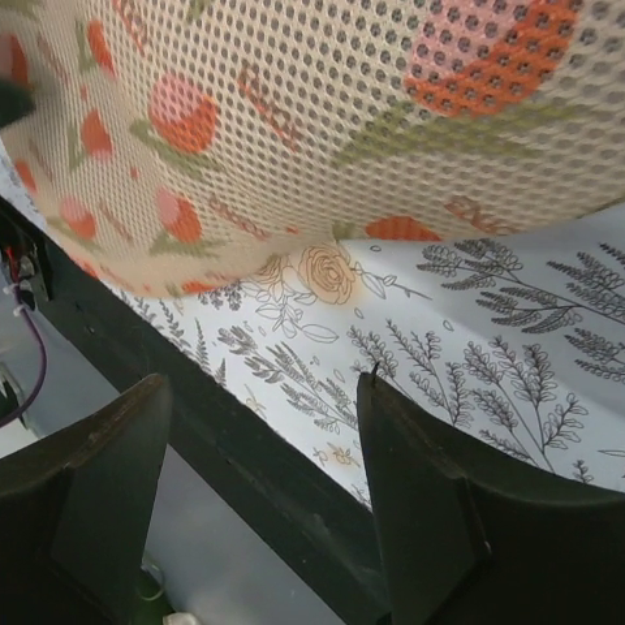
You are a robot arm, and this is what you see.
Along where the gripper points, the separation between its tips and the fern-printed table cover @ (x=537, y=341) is 1.0 cm.
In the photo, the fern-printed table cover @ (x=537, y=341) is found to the right of the gripper.
